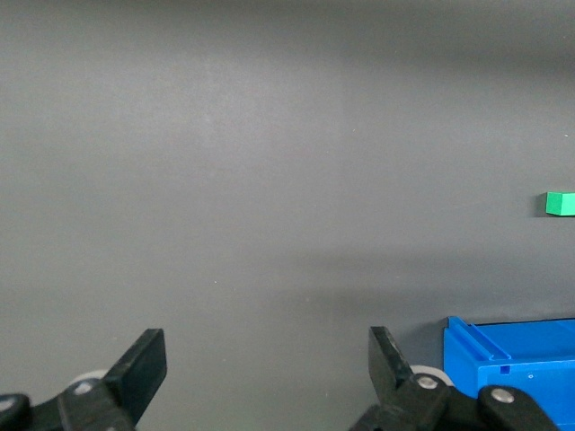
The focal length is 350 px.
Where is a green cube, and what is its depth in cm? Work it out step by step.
Position in the image: (560, 201)
Edges: (560, 191), (560, 215)
Apparent size = 215 - 191 = 24 px
Real size ≈ 3.7 cm
Distance = focal length · real size / apparent size = 350 · 3.7 / 24 = 54.0 cm
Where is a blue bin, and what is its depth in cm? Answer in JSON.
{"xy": [527, 356], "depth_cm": 48.9}
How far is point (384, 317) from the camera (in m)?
0.601
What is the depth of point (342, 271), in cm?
58.9
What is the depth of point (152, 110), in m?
0.546
